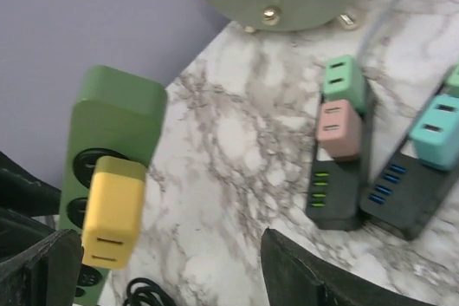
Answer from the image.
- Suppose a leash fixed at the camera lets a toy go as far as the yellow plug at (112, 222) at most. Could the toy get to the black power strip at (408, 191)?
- no
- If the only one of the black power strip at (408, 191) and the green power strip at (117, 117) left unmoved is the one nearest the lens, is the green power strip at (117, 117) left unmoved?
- yes
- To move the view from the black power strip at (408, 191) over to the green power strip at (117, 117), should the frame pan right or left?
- left
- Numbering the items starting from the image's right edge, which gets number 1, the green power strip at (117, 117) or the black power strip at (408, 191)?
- the black power strip
